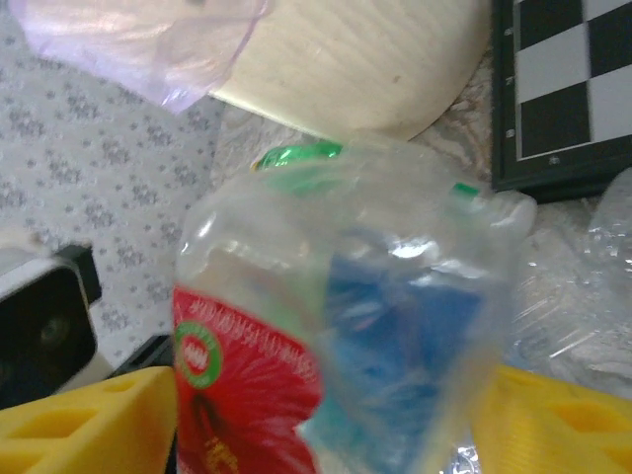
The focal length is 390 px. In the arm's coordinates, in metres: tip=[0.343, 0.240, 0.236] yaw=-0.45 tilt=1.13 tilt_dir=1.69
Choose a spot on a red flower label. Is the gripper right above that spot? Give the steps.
Red flower label: pixel (249, 382)
Where the gripper would land: (577, 392)
Error right in the image ≈ 0.015 m (as if seen from straight overhead; perspective puts the point's pixel left of the landing spot)
Error up in the image ≈ -0.001 m
Image right, in the arm's axes = (cos(yaw), sin(yaw)) = (cos(-0.45), sin(-0.45)) = (0.900, -0.435)
Image up, in the arm's axes = (-sin(yaw), cos(yaw)) = (0.435, 0.900)
Move = error right × image right + error up × image up = 0.015 × (0.900, -0.435) + (-0.001) × (0.435, 0.900) = (0.013, -0.007) m
Target = tip + move = (0.343, 0.240) + (0.013, -0.007) = (0.356, 0.233) m
Length of the move = √(0.013² + (-0.007)²) = 0.015 m
Lined up (within 0.02 m)? 0.015 < 0.02, so yes
